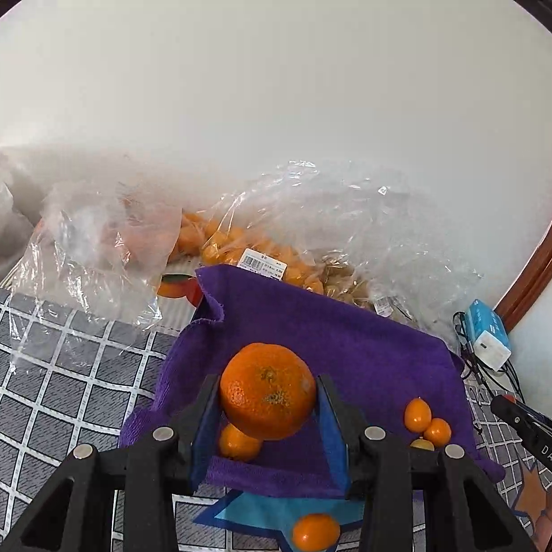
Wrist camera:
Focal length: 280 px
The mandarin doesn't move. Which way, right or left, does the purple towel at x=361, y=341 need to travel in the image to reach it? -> left
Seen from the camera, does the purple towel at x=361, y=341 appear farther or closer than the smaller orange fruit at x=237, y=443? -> farther
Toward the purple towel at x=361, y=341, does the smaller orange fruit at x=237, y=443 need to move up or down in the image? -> up
